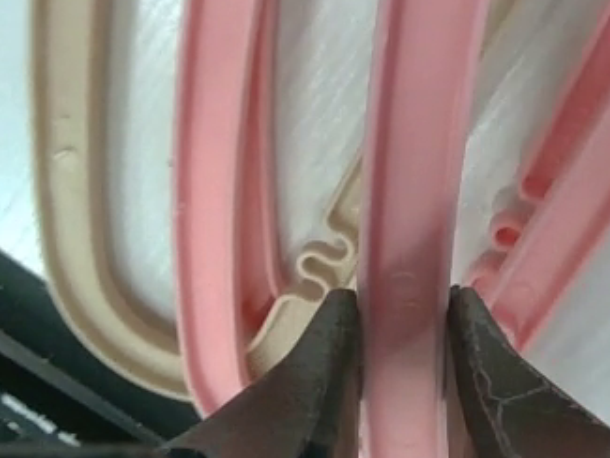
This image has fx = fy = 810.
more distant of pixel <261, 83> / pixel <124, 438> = pixel <124, 438>
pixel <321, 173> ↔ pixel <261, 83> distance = 29 millimeters
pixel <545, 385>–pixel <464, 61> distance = 55 millimeters
